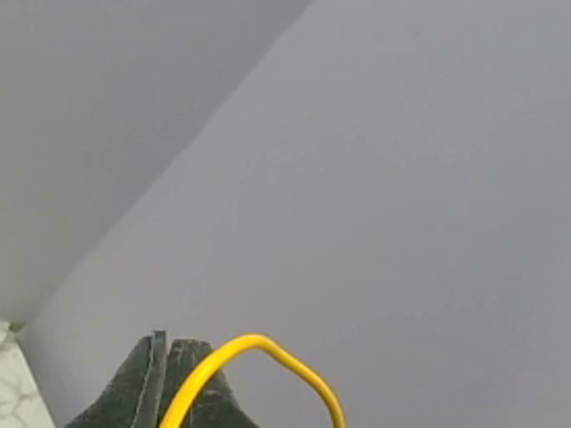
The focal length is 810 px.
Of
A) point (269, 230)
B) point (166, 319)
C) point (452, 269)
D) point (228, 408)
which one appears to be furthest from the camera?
point (166, 319)

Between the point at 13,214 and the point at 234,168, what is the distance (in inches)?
10.12

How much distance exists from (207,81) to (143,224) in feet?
0.662

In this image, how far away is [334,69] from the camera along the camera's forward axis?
0.885 m

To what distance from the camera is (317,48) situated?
90.0 cm

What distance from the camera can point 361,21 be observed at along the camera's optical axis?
0.876 metres

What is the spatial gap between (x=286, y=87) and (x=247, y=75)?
0.190 feet

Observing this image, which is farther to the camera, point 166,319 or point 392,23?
point 166,319

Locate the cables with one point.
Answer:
(257, 342)

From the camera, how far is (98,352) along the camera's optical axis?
3.298ft

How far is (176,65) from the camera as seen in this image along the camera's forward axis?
2.848 feet

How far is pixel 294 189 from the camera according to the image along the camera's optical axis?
0.890 m

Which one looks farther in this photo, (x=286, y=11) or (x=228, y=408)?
(x=286, y=11)

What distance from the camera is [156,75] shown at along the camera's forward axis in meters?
0.860

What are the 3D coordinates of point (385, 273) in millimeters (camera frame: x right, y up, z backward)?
(98, -60, -819)

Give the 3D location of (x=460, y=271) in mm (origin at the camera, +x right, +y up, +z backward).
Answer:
(163, -55, -779)

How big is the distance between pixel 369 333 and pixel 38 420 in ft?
1.414

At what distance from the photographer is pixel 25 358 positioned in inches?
41.02
